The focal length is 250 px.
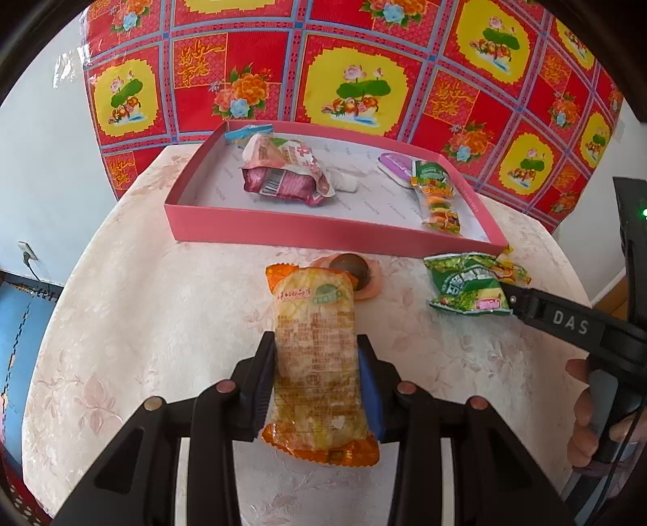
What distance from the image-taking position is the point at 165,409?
0.064 meters

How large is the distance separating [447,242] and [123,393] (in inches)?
9.14

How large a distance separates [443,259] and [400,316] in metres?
0.061

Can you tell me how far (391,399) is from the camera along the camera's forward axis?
7.3cm

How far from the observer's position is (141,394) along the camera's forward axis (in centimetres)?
9.6

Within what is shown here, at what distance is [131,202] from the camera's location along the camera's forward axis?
6.81 inches

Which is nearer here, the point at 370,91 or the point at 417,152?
the point at 370,91

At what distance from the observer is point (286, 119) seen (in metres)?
0.246

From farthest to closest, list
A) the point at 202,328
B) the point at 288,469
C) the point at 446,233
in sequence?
the point at 446,233, the point at 202,328, the point at 288,469

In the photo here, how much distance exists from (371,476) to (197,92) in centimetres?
36.8

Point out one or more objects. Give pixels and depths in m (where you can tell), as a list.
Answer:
- burger gummy packet (438,198): 0.202 m
- purple-and-white packet (394,168): 0.246 m
- orange-edged clear snack packet (314,355)
- pink pouch (282,173): 0.171 m
- tabletop (142,324): 0.118 m
- peach wrapper (356,278)

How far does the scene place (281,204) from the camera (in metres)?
0.195

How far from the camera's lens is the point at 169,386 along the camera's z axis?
10.3cm

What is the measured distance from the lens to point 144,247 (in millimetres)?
150

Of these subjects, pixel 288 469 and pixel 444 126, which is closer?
pixel 288 469

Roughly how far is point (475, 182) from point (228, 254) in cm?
35.9

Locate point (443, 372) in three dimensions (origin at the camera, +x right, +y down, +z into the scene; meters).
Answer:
(0.081, 0.060, 0.130)

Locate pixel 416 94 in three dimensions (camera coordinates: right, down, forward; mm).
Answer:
(119, -210, 211)
